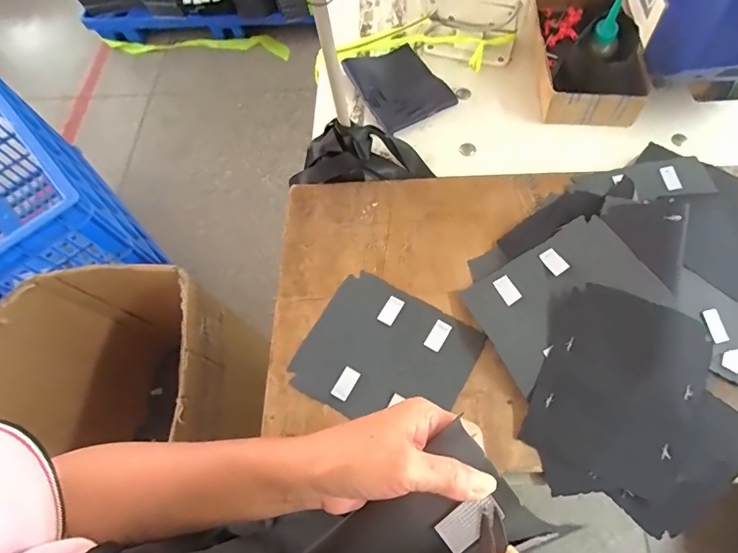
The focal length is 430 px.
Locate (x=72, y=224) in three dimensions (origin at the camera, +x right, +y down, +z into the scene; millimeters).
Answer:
(-640, -114, 1015)

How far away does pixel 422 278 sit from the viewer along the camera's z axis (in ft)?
1.854

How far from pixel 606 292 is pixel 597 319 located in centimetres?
3.5

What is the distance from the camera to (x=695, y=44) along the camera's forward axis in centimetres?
50.3

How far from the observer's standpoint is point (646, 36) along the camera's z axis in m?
0.613

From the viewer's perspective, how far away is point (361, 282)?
0.577 metres

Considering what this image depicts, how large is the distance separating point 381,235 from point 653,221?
13.26 inches

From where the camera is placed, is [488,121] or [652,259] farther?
[488,121]

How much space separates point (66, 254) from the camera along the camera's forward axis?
1069 millimetres

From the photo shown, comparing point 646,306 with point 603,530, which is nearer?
point 646,306

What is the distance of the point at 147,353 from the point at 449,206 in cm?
98.1

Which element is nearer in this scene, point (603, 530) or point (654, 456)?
point (654, 456)

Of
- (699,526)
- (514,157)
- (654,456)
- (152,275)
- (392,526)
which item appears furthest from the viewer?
(699,526)

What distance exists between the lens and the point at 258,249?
1.696m

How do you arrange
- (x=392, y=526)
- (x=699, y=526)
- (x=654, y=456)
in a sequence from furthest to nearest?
(x=699, y=526), (x=654, y=456), (x=392, y=526)

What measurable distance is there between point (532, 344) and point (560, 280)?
87 mm

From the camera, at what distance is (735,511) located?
1.025 m

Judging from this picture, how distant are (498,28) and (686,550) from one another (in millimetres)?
1307

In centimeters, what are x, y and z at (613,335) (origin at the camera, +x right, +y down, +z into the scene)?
(27.4, 6.5, 46.0)

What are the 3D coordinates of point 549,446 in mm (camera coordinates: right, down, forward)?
(200, 188, 463)

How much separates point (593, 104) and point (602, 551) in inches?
42.99

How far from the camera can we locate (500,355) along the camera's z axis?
50.8 centimetres

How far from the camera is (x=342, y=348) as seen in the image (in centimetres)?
54.3
